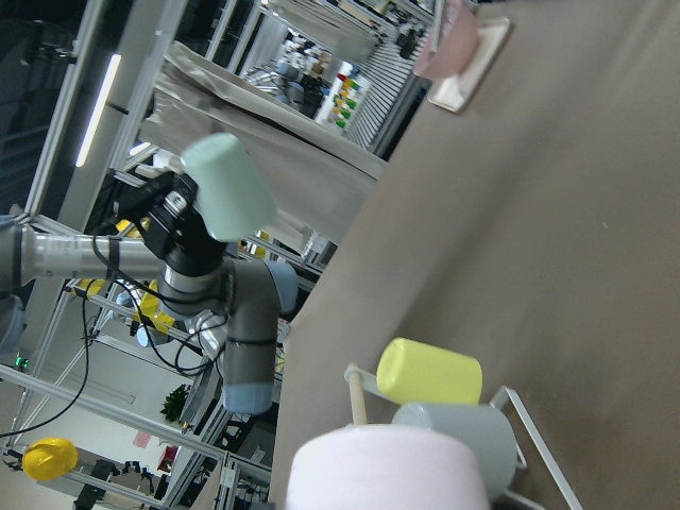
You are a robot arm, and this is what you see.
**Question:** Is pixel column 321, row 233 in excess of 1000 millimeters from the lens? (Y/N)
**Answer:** Y.

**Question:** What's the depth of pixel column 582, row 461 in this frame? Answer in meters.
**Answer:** 0.425

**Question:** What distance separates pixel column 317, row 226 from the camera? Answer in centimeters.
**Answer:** 224.6

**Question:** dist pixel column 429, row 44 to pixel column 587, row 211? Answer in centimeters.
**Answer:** 85.9

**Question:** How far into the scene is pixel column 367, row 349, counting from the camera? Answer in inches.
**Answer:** 39.5

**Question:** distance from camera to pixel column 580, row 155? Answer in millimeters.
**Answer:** 634

